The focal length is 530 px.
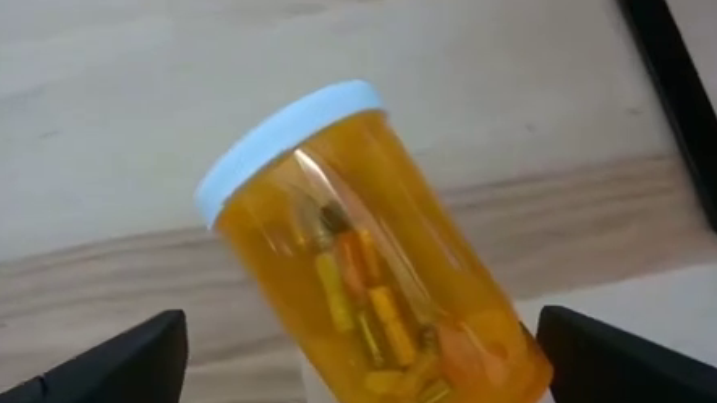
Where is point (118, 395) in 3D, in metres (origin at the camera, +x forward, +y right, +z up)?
(0.073, -0.035, -0.029)

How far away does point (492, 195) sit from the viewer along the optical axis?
0.136 metres

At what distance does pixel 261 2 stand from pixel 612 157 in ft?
0.336

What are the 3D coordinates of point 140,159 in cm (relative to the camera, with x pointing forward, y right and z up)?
(13.6, -5.8, 1.1)

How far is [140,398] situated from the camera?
8.0 centimetres

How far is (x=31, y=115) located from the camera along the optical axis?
5.46 inches

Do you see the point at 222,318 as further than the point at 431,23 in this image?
No

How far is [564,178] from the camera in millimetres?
137

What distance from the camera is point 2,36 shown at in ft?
0.476

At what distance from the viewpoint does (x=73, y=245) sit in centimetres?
12.9

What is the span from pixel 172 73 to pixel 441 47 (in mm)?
73

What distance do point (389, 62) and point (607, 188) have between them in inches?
2.54

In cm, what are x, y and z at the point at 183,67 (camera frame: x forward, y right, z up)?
(14.4, -4.8, 3.7)

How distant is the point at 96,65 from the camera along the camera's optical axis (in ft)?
0.469

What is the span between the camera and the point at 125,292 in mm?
127

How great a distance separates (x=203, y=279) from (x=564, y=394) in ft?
0.277

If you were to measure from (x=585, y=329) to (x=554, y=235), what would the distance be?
1.68 inches

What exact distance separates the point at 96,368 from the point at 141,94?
0.293 feet

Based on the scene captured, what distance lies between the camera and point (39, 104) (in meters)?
0.140
